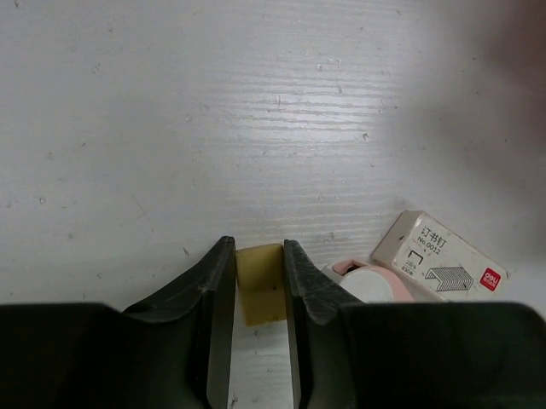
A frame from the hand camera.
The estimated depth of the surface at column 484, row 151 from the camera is 0.168 m.
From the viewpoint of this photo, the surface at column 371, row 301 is 0.136 m away.
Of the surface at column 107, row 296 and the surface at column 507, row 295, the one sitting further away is the surface at column 507, row 295.
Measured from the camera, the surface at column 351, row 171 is 0.160 m away.
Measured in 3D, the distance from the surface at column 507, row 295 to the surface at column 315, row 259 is 0.103 m.
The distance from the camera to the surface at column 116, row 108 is 0.147 m.
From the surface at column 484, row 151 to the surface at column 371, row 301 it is 0.100 m.
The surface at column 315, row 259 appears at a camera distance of 0.158 m.
